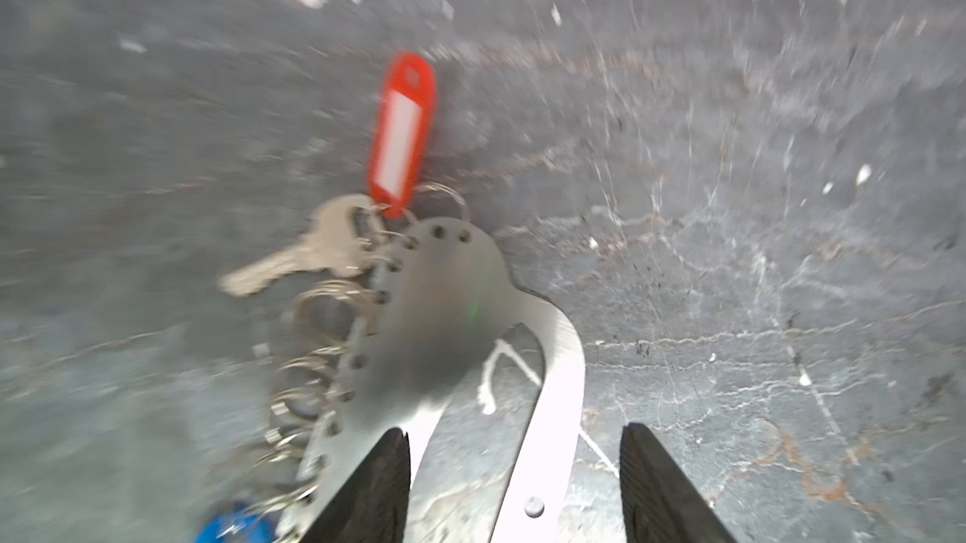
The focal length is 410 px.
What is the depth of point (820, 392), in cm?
15.3
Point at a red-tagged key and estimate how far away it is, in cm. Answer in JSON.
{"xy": [409, 89], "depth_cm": 12.9}
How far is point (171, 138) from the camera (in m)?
0.135
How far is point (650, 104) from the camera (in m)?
0.153
